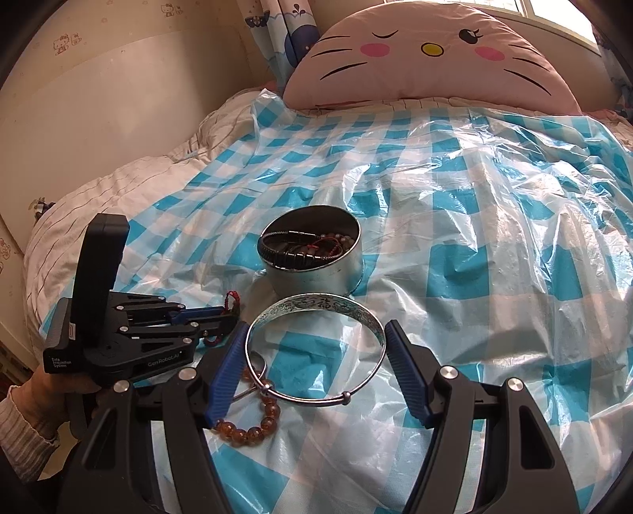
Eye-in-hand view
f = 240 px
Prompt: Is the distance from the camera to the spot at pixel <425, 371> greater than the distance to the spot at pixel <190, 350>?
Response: no

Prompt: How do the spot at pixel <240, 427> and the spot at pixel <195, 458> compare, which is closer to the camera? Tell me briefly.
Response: The nearer one is the spot at pixel <195, 458>.

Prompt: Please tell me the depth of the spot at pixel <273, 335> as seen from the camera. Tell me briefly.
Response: The camera is 20.2 cm from the spot at pixel <273, 335>.

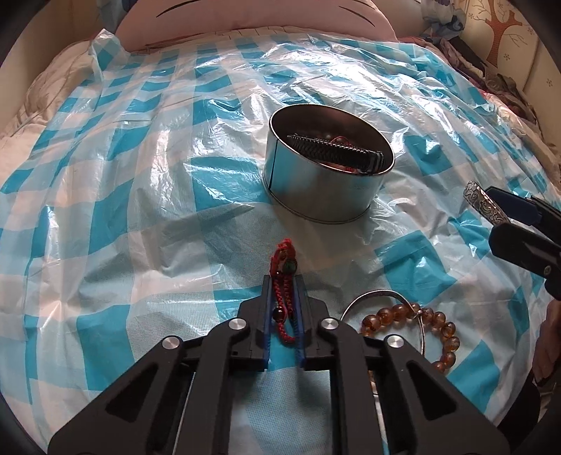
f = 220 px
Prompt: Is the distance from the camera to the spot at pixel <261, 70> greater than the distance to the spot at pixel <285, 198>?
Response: yes

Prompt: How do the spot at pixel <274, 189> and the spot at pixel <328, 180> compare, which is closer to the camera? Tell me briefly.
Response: The nearer one is the spot at pixel <328, 180>.

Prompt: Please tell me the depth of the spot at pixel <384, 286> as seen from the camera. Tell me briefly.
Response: The camera is 12.7 cm from the spot at pixel <384, 286>.

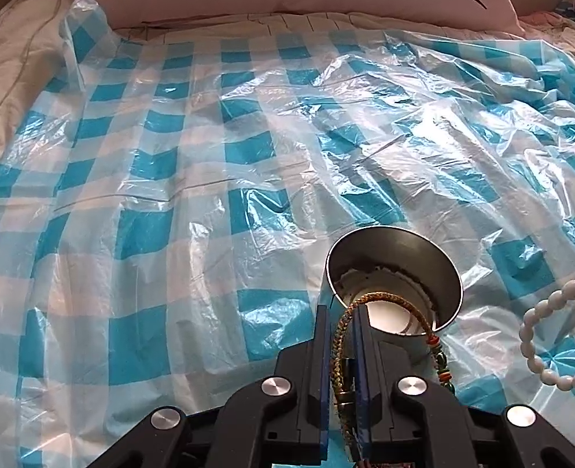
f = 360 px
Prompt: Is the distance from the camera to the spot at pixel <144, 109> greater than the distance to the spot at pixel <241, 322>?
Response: yes

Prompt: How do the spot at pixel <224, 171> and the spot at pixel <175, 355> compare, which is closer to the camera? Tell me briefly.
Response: The nearer one is the spot at pixel <175, 355>.

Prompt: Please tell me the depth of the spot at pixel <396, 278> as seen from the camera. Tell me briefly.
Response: The camera is 28.1 cm from the spot at pixel <396, 278>.

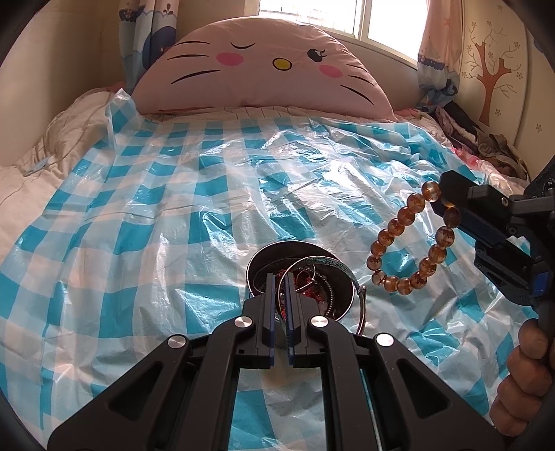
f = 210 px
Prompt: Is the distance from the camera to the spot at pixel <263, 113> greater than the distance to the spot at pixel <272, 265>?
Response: yes

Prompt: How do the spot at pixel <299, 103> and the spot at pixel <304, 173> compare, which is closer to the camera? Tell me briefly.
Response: The nearer one is the spot at pixel <304, 173>.

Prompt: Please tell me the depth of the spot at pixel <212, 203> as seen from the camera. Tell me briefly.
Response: The camera is 30.5 cm from the spot at pixel <212, 203>.

